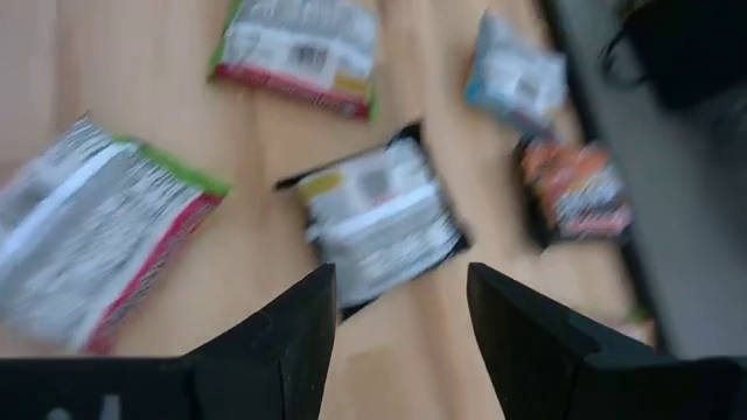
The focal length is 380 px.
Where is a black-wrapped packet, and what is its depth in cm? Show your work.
Location: (376, 224)
Edges: (350, 157), (406, 280)
Size in pixels = √((406 − 350)² + (280 − 157)²) = 135 px
Actual size ≈ 10.6 cm
Distance from the camera = focal length × actual size ÷ size in pixels = 380 × 10.6 ÷ 135 = 29.8 cm
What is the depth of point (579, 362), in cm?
5.9
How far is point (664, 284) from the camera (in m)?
1.689
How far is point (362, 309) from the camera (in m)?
0.305
